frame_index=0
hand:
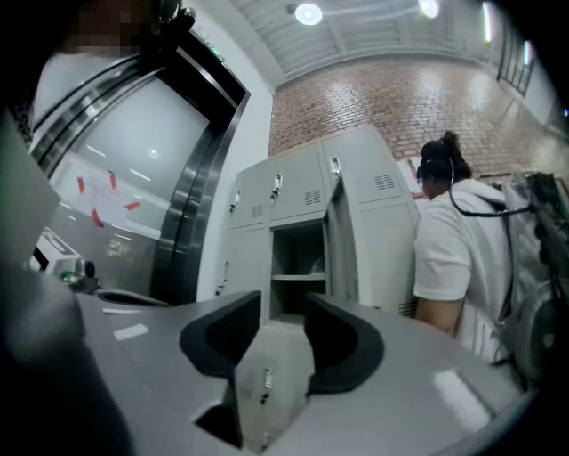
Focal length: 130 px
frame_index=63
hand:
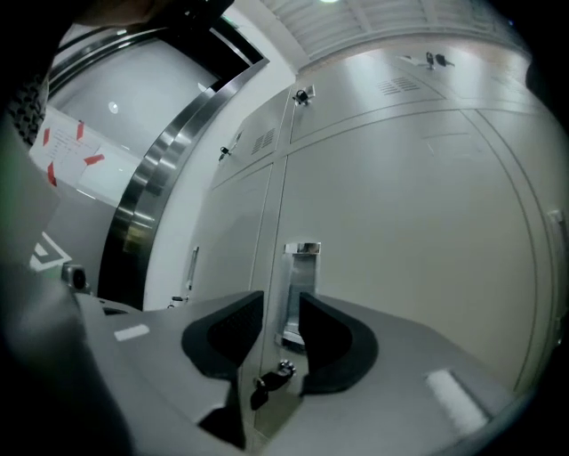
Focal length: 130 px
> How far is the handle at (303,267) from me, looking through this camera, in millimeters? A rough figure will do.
136 millimetres.
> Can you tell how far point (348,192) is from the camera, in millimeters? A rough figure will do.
133 millimetres.
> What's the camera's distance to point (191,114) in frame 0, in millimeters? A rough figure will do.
761 millimetres.
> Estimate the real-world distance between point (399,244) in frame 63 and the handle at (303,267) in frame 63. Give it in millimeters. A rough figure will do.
92 millimetres.
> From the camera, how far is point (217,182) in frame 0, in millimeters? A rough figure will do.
764 millimetres.
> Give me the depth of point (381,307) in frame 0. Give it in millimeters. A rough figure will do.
354 millimetres.
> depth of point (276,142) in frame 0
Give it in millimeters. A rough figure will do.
1528 millimetres.
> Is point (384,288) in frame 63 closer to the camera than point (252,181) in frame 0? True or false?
True.
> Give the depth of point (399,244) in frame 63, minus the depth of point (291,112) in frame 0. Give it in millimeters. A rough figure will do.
-1604 millimetres.
